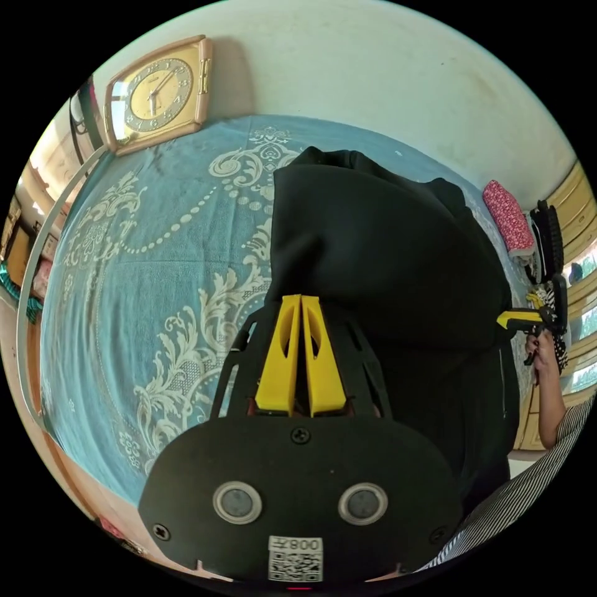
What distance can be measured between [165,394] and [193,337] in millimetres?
96

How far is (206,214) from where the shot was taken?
0.263 m

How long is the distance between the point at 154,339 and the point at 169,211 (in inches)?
9.53

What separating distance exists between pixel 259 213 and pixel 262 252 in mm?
81

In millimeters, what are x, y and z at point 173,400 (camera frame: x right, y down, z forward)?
(-174, 133, 180)

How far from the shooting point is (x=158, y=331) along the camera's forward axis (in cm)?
20.2

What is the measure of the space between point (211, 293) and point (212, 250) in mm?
72

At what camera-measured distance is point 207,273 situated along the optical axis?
9.30 inches

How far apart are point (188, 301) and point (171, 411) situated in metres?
0.161

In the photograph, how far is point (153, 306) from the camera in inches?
8.24

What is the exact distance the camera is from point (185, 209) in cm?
26.0

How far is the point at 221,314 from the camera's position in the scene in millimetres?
225

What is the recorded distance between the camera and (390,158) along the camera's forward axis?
1.338ft

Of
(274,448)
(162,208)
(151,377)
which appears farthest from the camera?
(162,208)

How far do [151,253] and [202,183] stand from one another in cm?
18.3

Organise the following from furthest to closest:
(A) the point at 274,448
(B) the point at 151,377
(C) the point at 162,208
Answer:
1. (C) the point at 162,208
2. (B) the point at 151,377
3. (A) the point at 274,448

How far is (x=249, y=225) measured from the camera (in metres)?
0.269

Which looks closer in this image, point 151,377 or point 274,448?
point 274,448

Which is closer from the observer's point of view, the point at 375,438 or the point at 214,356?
the point at 375,438

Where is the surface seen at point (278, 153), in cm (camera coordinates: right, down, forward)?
(-5.2, -36.9, 33.2)

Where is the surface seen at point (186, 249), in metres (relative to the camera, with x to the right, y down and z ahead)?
(-0.185, -0.088, 0.241)

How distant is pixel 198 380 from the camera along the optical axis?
0.194 metres

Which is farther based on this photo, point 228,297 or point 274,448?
point 228,297
